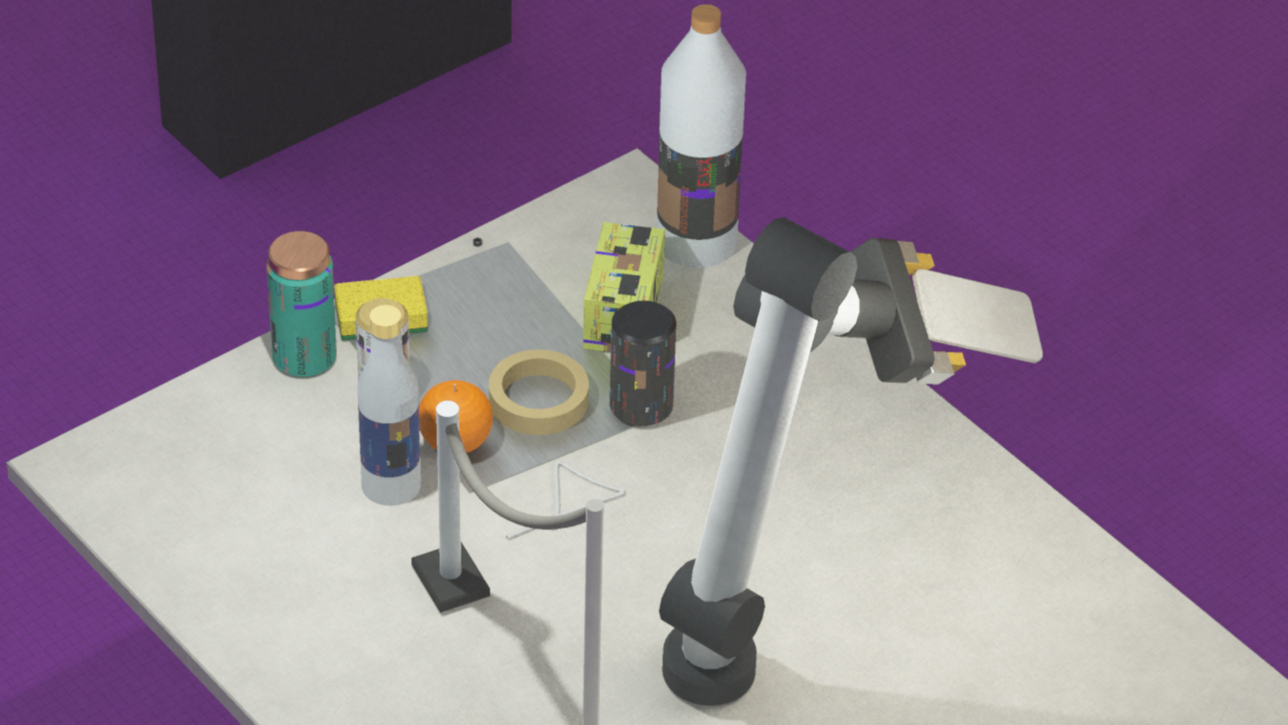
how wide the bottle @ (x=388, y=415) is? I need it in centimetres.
Approximately 6 centimetres.
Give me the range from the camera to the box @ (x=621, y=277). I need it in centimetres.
Looks like 388 centimetres.
